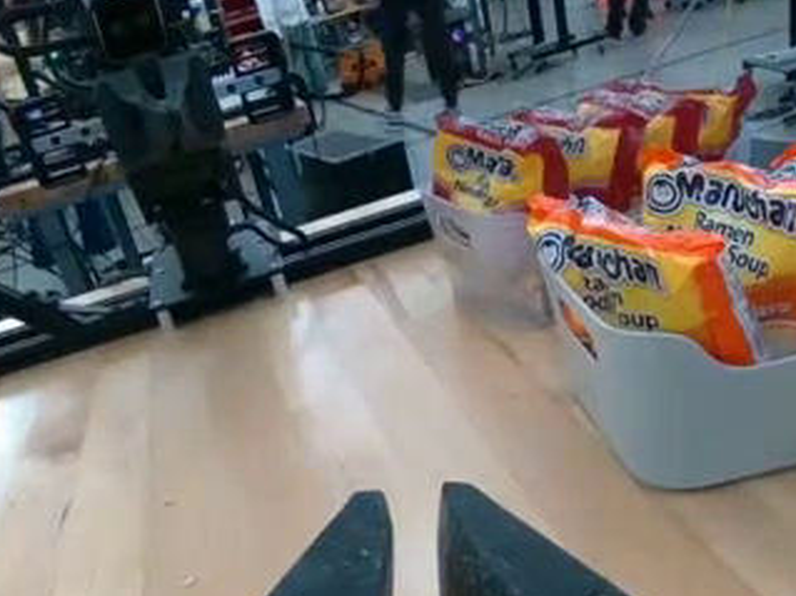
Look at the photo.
Prompt: Planning a pinch grasp: is the orange pack seen at (500, 163) narrower than the 0.094 meters finger gap?
A: No
B: Yes
Response: B

Prompt: farther from camera: the orange Maruchan packet seen at (655, 283) or the orange pack seen at (500, 163)?
A: the orange Maruchan packet
B: the orange pack
Response: B

